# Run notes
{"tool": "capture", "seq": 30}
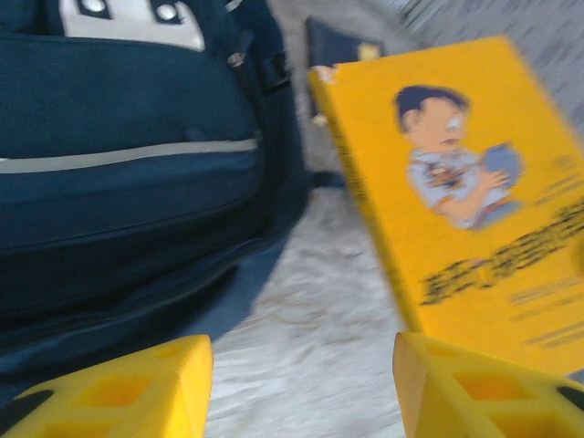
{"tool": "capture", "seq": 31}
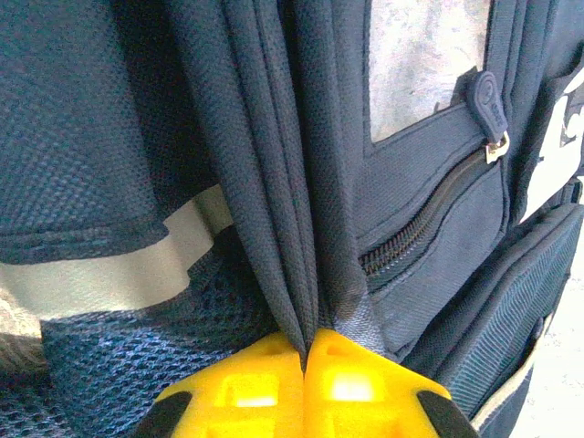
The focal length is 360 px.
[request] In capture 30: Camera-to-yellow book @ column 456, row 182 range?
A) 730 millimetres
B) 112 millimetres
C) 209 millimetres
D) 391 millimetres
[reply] C
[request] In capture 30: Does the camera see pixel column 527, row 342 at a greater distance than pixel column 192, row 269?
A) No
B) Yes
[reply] A
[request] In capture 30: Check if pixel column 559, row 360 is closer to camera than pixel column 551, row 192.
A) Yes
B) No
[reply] A
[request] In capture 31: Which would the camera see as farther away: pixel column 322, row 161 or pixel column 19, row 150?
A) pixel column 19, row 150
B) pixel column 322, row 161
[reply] B
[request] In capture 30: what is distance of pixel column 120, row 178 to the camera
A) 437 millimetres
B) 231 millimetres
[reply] B
